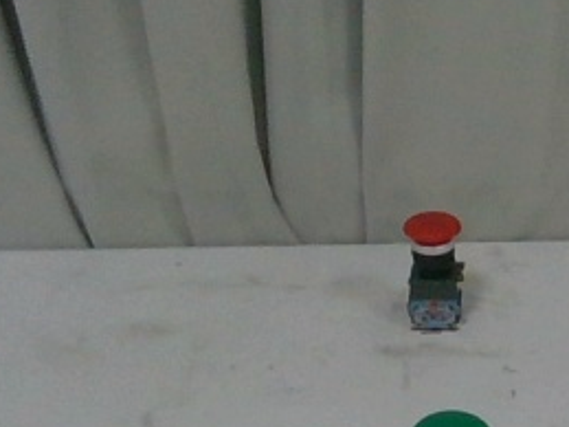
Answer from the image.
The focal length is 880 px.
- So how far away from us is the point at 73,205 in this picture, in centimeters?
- roughly 73.6 centimeters
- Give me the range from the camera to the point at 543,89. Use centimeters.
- roughly 60.8 centimeters
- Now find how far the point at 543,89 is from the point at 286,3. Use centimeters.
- roughly 18.6 centimeters
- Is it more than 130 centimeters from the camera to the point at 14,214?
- no
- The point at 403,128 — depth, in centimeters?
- roughly 64.0 centimeters
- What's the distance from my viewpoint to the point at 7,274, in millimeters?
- roughly 731 millimeters
